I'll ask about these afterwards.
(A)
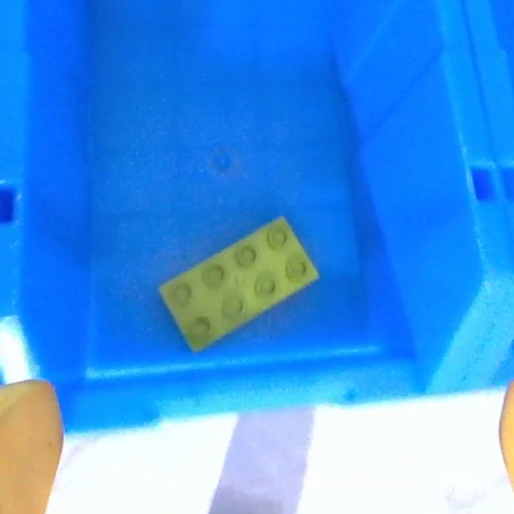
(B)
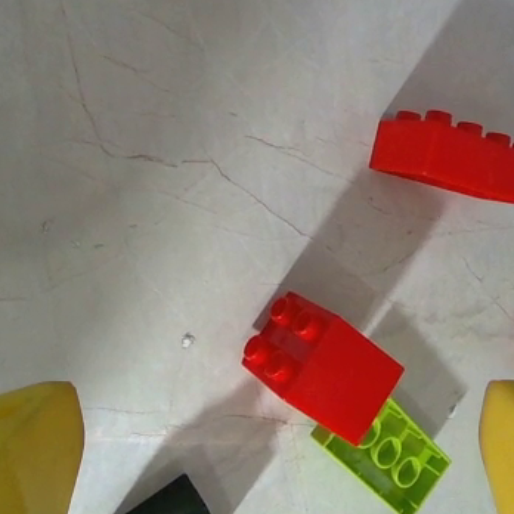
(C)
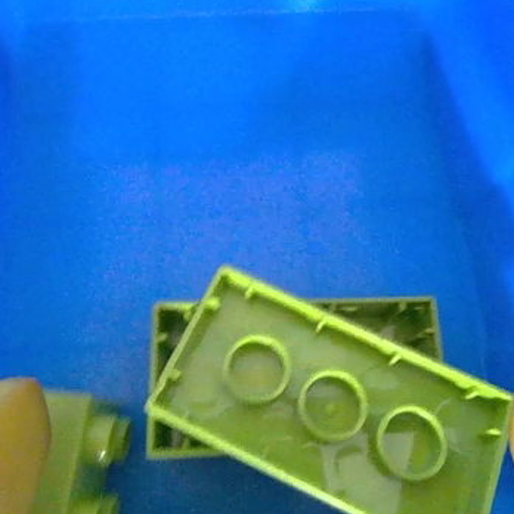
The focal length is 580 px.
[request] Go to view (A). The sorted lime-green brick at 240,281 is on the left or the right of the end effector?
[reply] Left.
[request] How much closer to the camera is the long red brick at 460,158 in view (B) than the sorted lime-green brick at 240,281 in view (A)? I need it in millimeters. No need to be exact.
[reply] 49 mm.
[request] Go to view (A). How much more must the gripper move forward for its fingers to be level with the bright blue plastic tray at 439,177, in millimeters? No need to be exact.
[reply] 116 mm.
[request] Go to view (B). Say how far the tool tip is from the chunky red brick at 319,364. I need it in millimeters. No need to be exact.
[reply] 95 mm.
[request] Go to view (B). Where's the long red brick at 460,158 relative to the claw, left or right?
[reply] Right.
